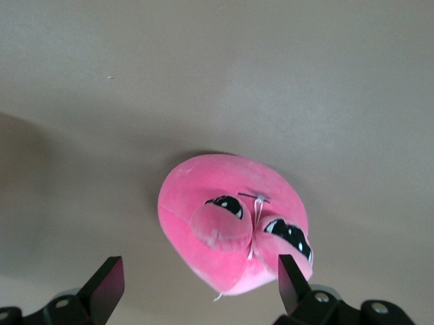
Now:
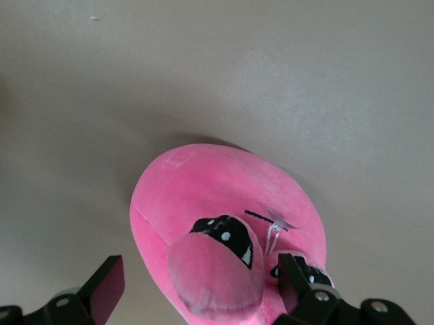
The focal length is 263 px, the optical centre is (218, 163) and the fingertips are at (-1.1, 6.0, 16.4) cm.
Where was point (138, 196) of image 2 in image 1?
[163, 197]
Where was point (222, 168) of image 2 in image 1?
[219, 168]
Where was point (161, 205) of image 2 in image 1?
[180, 199]
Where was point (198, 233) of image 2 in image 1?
[207, 204]
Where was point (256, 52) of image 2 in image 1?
[233, 82]
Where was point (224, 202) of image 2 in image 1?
[222, 190]
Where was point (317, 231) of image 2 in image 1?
[294, 203]
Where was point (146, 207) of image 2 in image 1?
[170, 203]
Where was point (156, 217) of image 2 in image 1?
[178, 207]
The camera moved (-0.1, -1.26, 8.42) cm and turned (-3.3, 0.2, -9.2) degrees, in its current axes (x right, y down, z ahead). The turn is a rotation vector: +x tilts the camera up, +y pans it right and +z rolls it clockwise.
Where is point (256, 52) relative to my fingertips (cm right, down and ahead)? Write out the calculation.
In image 1: (233, 82)
Lens distortion: small
With the camera's turn undone = (233, 82) rotated by (3.3, -0.2, 9.2) degrees = (247, 69)
Disparity in y = 69 - 52 = 17 px
Pixels from centre = 69 - 163 = -94 px
Depth = (focal length * move down - pixels from centre * move ahead) / disparity = (263 * (-1.26) - (-94) * 8.42) / 17 = (-331.38 - (-791.48)) / 17 = 460.1 / 17 = 27.1 cm
Right of the camera = (x - centre x) * depth / focal length = (256 - 218) * 27.1 / 263 = 3.9 cm
Down from the camera = (y - centre y) * depth / focal length = (52 - 163) * 27.1 / 263 = -11.4 cm
Offset = (right, down, depth) - fingertips = (3.9, -11.4, 27.1) - (-1.1, 6.0, 16.4) = (5.0, -17.4, 10.7) cm
Between the fingers? no
